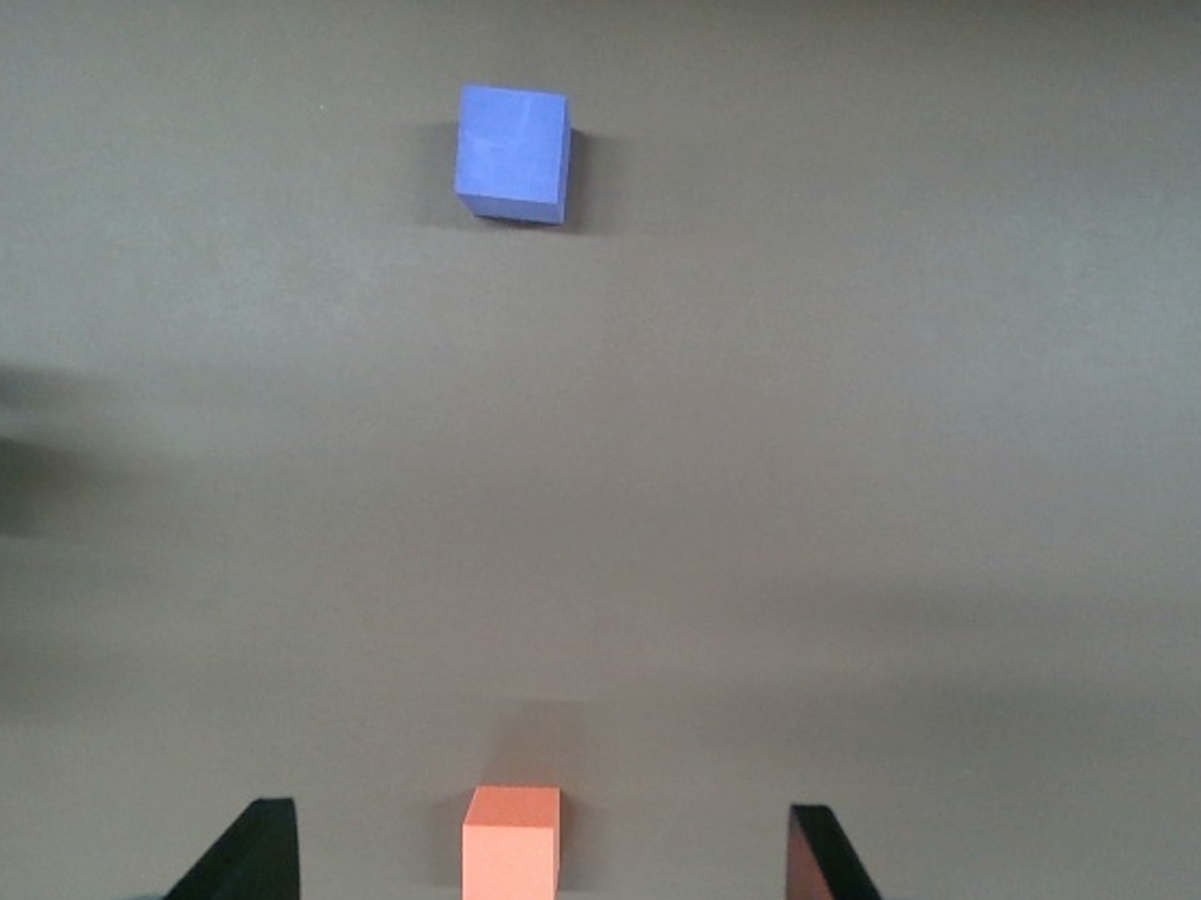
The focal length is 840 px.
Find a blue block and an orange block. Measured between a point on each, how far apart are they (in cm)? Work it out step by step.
Blue block: at (517, 130), depth ≈ 47.4 cm
Orange block: at (511, 830), depth ≈ 53.7 cm
Difference across the image ≈ 42.3 cm
Depth difference = 53.7 - 47.4 = 6.3 cm
Straight-line distance = sqrt(difference across the image^2 + depth difference^2) = sqrt(42.3^2 + 6.3^2) = 42.8 cm
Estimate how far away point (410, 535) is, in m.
0.565
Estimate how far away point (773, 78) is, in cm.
52.3
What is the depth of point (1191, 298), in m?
0.541
